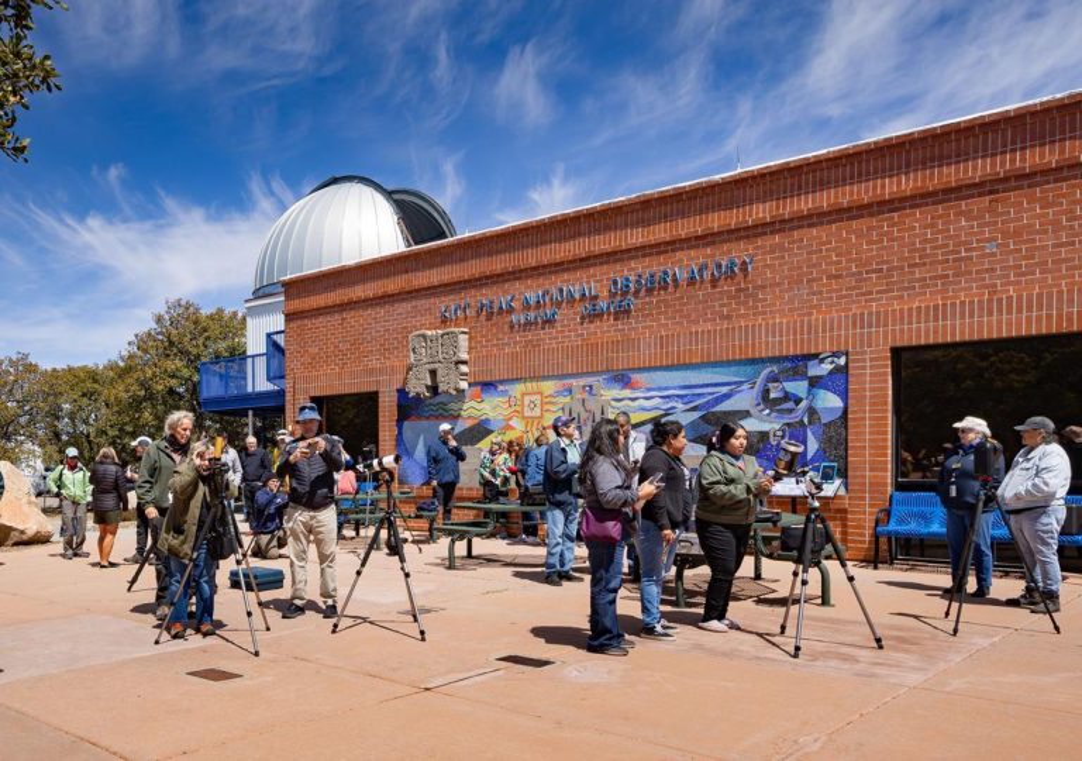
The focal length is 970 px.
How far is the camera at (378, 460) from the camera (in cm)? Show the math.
Edge pixels: (356, 464), (400, 464)
True span ≈ 37.5 cm
Span in the image = 400 - 356 = 44 px
Distance = focal length · true span / span in the image = 970 · 37.5 / 44 = 826.7 cm
